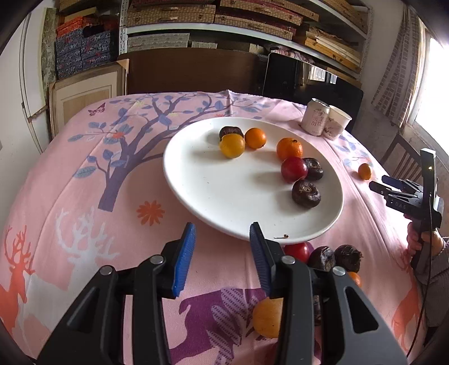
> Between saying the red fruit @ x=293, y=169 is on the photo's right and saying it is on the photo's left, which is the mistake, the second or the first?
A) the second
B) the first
A
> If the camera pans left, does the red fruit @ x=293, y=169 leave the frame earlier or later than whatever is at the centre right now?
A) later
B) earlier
B
